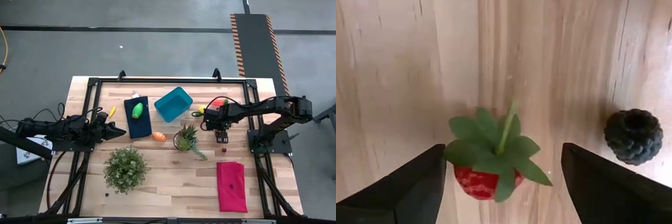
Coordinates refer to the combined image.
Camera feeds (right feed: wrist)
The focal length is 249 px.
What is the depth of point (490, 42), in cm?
10.4
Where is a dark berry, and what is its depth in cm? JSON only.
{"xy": [633, 135], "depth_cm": 10.4}
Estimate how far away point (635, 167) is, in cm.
13.2
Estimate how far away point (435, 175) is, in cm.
8.8
